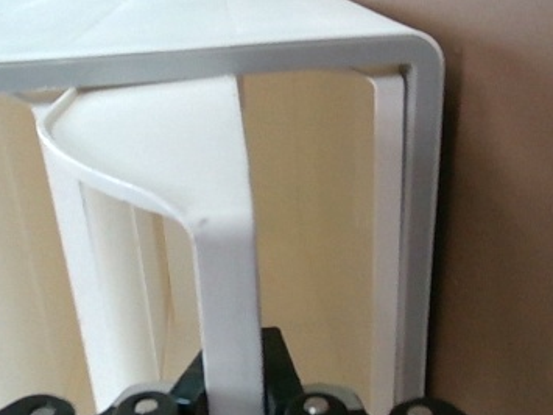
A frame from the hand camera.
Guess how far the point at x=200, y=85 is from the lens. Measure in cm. about 22.1 cm
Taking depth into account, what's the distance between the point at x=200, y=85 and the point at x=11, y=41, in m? about 0.101 m
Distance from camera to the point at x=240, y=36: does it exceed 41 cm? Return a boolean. false
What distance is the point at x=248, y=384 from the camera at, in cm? about 13.9 cm
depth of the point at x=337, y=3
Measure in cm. about 32.2 cm
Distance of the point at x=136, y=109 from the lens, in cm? about 19.9 cm
